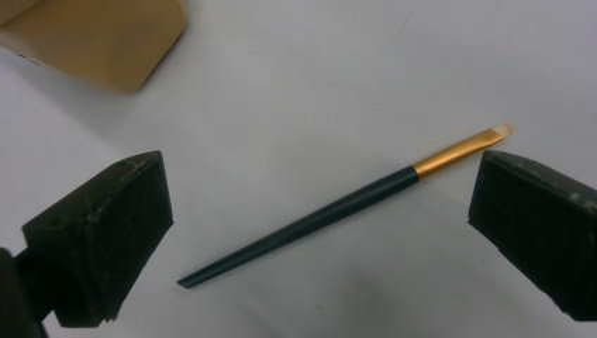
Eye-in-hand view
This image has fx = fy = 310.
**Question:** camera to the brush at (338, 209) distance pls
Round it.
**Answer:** about 12 cm

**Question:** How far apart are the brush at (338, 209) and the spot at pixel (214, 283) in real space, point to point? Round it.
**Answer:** about 6 cm

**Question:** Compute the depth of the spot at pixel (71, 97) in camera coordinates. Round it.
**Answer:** about 15 cm

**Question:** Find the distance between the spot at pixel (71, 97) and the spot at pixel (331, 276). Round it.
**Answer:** about 15 cm

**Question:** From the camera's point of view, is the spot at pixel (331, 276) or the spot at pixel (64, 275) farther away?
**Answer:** the spot at pixel (331, 276)

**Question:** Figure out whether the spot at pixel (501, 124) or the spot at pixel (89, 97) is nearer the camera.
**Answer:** the spot at pixel (501, 124)

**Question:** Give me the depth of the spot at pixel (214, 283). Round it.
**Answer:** about 13 cm

